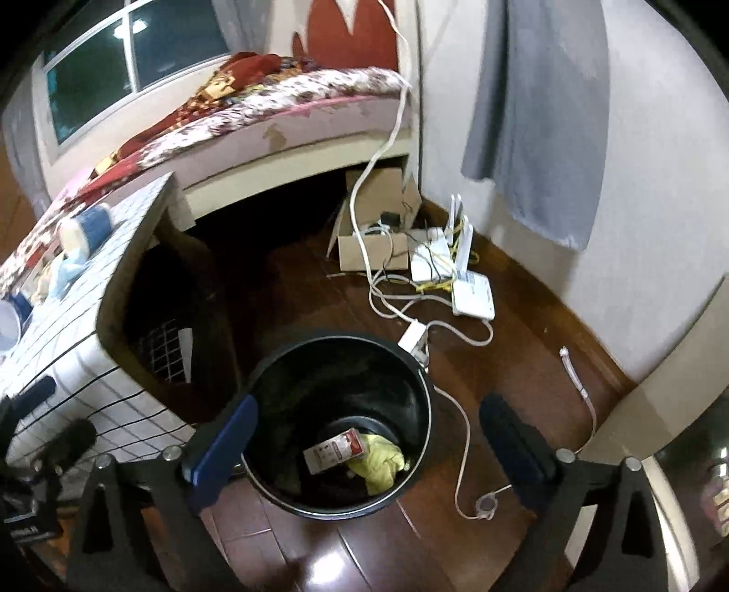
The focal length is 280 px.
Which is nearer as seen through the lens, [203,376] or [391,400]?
[391,400]

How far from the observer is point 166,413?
22.3cm

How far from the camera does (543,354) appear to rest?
582 mm

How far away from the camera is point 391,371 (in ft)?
1.255

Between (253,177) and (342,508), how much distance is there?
2.484 feet

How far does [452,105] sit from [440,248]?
1.467 feet

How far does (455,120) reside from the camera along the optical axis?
0.637m

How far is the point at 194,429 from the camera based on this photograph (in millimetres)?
260

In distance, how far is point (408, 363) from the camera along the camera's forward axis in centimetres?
33.2

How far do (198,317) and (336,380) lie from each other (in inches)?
17.43

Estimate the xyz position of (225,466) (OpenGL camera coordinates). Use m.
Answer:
(-0.047, -0.051, -0.075)

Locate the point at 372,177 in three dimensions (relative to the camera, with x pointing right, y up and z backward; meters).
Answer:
(0.019, 0.454, -0.856)

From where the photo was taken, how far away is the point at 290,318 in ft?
2.371

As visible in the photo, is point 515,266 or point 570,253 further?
point 515,266

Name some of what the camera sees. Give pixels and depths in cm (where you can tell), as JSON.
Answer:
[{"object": "yellow cloth", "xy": [380, 461], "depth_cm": 42.8}, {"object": "red-and-white milk carton", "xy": [337, 450], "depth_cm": 44.5}, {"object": "blue paper cup", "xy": [86, 227]}, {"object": "power strip", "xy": [412, 339], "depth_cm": 56.4}, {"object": "cardboard box", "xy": [374, 246], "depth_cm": 75.3}, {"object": "black bin", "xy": [346, 339], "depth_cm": 37.0}]

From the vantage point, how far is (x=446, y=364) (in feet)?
1.952

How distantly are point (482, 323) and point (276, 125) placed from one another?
733mm

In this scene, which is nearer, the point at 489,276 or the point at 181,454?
the point at 181,454
